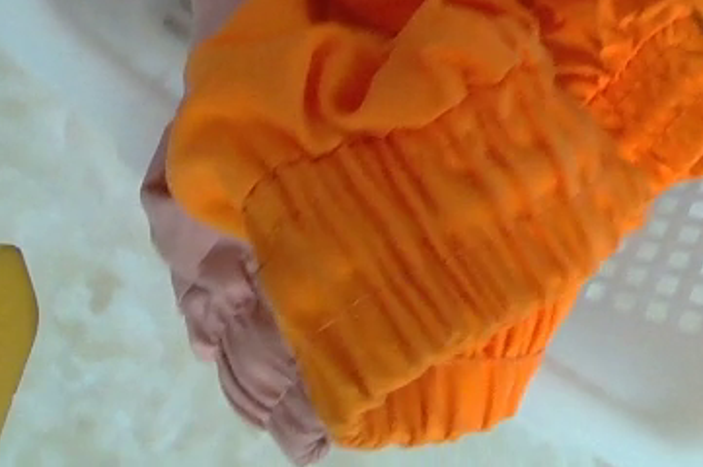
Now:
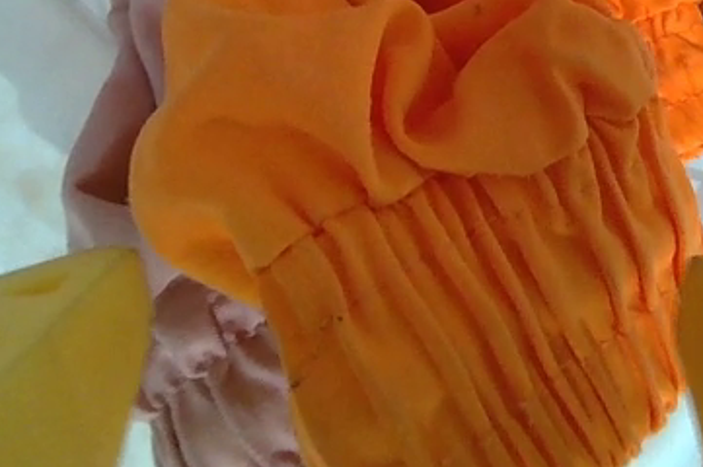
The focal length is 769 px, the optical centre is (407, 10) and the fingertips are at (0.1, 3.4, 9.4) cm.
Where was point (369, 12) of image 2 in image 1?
[305, 36]
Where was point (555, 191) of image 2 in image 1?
[447, 140]
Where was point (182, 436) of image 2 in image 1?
[230, 356]
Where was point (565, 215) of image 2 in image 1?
[455, 155]
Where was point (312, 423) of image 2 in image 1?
[272, 296]
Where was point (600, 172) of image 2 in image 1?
[482, 123]
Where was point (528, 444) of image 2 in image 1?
[416, 295]
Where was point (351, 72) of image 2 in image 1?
[293, 75]
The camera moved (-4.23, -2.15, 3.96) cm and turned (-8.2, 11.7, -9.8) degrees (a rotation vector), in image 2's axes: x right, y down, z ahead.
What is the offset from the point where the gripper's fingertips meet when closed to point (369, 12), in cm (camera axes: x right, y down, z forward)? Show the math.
In image 1: (305, 36)
Lens distortion: small
With the camera's turn undone = (305, 36) rotated by (8.2, -11.7, 9.8) degrees = (144, -109)
Shift in x = 144 - 369 = -225 px
Pixels from centre = 144 - 407 = -263 px
Depth = (focal length × move right - pixels from centre × move ahead) / shift = (769 × (-4.23) - (-263) × 3.96) / (-225) = (-3252.87 - (-1041.48)) / (-225) = -2211.39 / (-225) = 9.8 cm
Right of the camera = (x - centre x) × depth / focal length = (369 - 407) × 9.8 / 769 = -0.5 cm
Down from the camera = (y - centre y) × depth / focal length = (12 - 10) × 9.8 / 769 = 0.0 cm
From the fingertips = (right, down, depth) - fingertips = (-0.5, 0.0, 9.8) - (0.1, 3.4, 9.4) = (-0.6, -3.4, 0.4) cm
Would the fingertips close on that exact spot? no
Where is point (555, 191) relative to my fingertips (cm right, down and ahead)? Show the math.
In image 1: (447, 140)
Lens distortion: small
With the camera's turn undone = (447, 140) rotated by (8.2, -11.7, 9.8) degrees = (277, 21)
Shift in x = 277 - 555 = -278 px
Pixels from centre = 277 - 407 = -130 px
Depth = (focal length × move right - pixels from centre × move ahead) / shift = (769 × (-4.23) - (-130) × 3.96) / (-278) = (-3252.87 - (-514.8)) / (-278) = -2738.07 / (-278) = 9.8 cm
Right of the camera = (x - centre x) × depth / focal length = (555 - 407) × 9.8 / 769 = 1.9 cm
Down from the camera = (y - centre y) × depth / focal length = (191 - 10) × 9.8 / 769 = 2.3 cm
From the fingertips = (right, down, depth) - fingertips = (1.9, 2.3, 9.8) - (0.1, 3.4, 9.4) = (1.8, -1.1, 0.4) cm
Would the fingertips close on that exact spot? maybe
